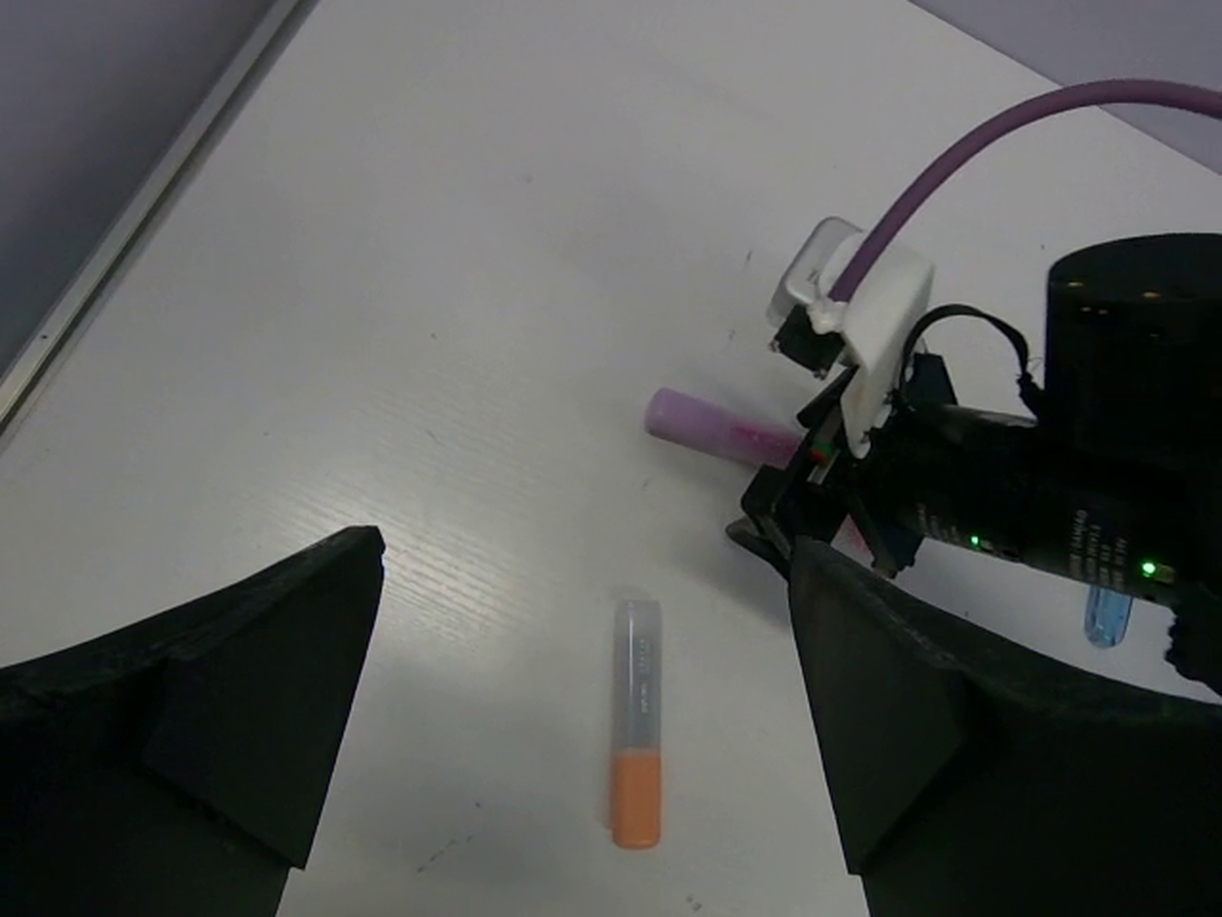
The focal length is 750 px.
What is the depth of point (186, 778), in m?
0.084
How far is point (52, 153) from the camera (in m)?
0.367
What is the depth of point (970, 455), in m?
0.275
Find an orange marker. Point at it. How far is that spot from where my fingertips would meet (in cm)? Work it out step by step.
Where the fingertips would meet: at (580, 549), depth ≈ 14.9 cm
Orange marker: at (638, 619), depth ≈ 38.9 cm
Ahead = object depth - fingertip depth = 38.9 - 14.9 = 24.0 cm
Right of the fingertips ≈ 2.0 cm
Down from the fingertips ≈ 6.3 cm
Distance = √(ahead² + right² + down²) = √(24.0² + 2.0² + 6.3²) = 24.9 cm
